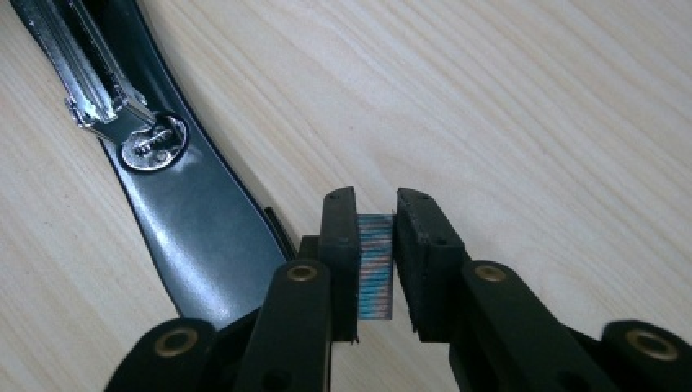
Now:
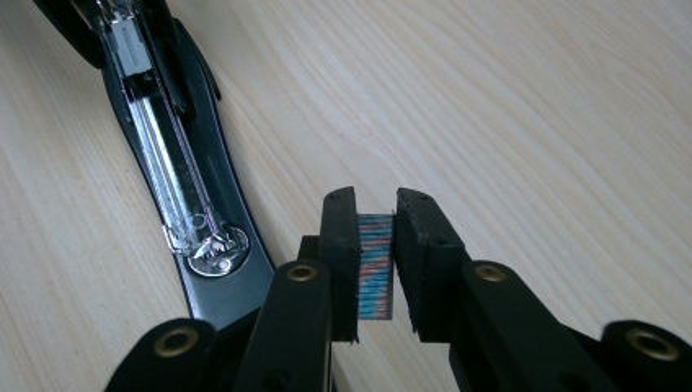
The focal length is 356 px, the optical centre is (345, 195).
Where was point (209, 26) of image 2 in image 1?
out of view
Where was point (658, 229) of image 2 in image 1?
[656, 63]
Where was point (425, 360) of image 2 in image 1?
hidden
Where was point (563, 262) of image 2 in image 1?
[547, 113]
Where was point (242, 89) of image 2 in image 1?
out of view
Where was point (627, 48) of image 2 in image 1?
out of view
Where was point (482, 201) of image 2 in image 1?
[449, 60]
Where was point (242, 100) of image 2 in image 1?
out of view
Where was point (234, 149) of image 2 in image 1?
[164, 42]
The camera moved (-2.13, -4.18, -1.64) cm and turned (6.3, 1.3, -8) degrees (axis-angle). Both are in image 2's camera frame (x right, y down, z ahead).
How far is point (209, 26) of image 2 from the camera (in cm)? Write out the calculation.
Match in image 1: out of view, so can't triangulate
Estimated depth: about 21.4 cm
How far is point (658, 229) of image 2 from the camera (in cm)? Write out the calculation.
Match in image 1: (656, 63)
Lens distortion: small
Without the rotation = (656, 63) rotated by (-6.3, -1.3, 8) degrees = (646, 149)
Shift in y = 149 - 229 = -80 px
Pixels from centre = 149 - 195 = -46 px
Depth = (focal length * move down - pixels from centre * move ahead) / shift = (356 * (-4.18) - (-46) * (-1.64)) / (-80) = (-1488.08 - 75.44) / (-80) = -1563.52 / (-80) = 19.5 cm
